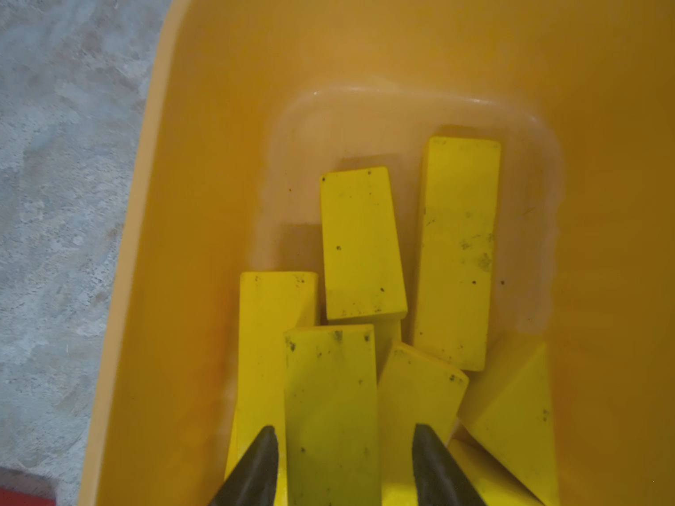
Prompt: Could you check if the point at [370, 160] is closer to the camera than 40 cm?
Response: Yes

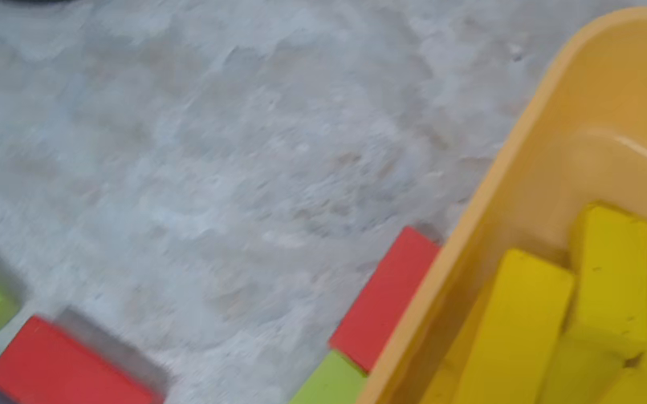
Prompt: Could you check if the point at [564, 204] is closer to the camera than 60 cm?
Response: Yes

